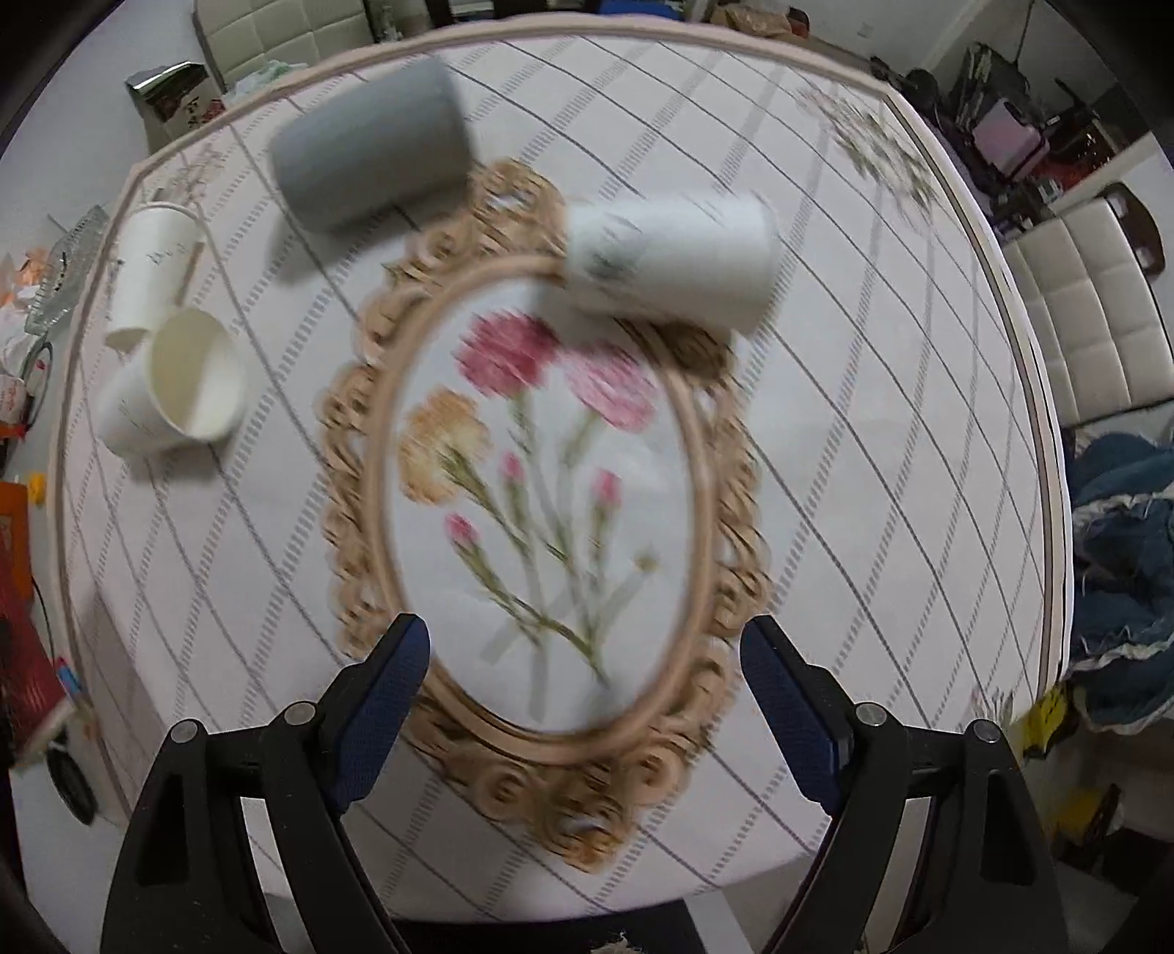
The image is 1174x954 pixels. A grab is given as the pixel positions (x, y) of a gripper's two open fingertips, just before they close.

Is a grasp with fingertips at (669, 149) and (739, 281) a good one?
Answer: No

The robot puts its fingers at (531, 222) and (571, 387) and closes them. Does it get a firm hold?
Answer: No

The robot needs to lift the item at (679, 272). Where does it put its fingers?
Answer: [[621, 194], [685, 354]]

